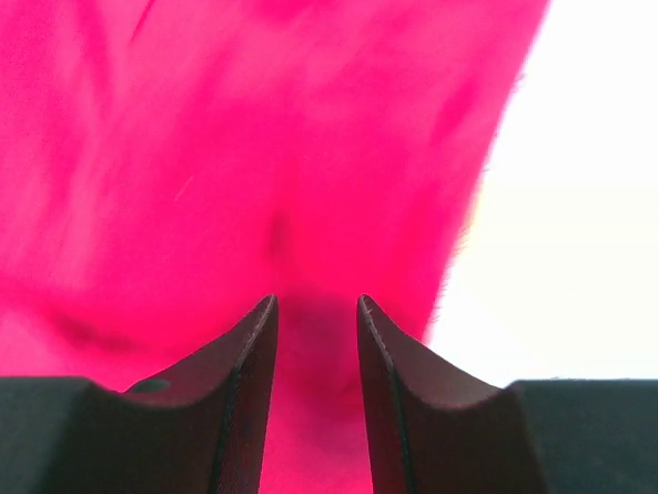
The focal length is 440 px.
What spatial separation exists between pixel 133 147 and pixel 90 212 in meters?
0.035

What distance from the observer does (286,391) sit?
19.0 centimetres

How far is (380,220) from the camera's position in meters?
0.194

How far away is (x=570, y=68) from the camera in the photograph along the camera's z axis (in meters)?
0.181

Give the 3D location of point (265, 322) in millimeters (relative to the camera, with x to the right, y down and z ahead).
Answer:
(-17, 20, 118)

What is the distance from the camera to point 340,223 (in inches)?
7.60

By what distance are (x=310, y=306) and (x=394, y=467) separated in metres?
0.121

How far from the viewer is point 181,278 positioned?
192mm

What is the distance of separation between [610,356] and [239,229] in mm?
168

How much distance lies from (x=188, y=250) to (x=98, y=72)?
9.2 cm

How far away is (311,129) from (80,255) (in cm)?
11.7

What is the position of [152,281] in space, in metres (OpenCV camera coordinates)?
(-0.079, 0.015, 0.192)

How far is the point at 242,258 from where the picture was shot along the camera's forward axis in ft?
0.639

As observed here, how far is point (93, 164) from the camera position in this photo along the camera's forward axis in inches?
7.71

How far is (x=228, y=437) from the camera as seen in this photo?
71 mm

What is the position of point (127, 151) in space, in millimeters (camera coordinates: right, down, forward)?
(-92, -44, 196)

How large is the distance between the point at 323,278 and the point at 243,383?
111 millimetres

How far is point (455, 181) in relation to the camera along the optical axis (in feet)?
0.650
